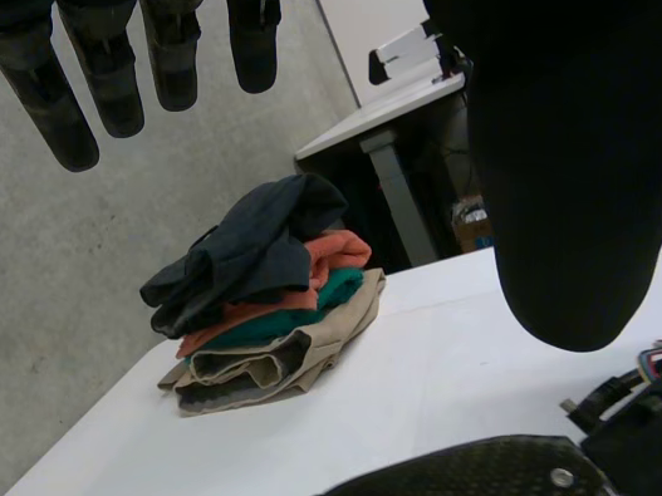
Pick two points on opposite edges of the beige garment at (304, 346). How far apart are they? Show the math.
True size ≈ 26.1 cm
Opposite edges: (180, 406), (377, 312)
Size in pixels = √((377 - 180)² + (406 - 312)²) = 218 px
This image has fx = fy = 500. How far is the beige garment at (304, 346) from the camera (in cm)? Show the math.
Distance from the camera = focal length × true size / size in pixels = 500 × 26.1 / 218 = 59.9 cm
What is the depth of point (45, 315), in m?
0.753
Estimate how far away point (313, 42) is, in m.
2.234
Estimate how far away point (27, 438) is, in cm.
68.1
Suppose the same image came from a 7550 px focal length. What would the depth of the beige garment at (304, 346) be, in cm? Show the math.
Distance from the camera = focal length × true size / size in pixels = 7550 × 26.1 / 218 = 903.9 cm
